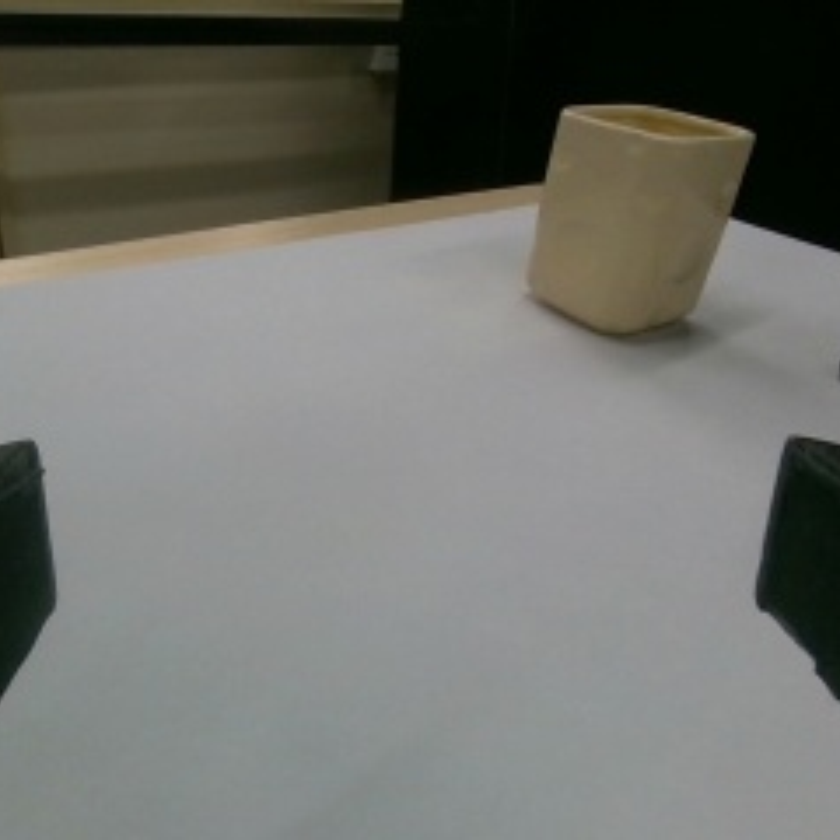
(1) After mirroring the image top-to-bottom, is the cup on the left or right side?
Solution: Right.
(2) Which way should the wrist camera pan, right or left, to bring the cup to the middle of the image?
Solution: Right.
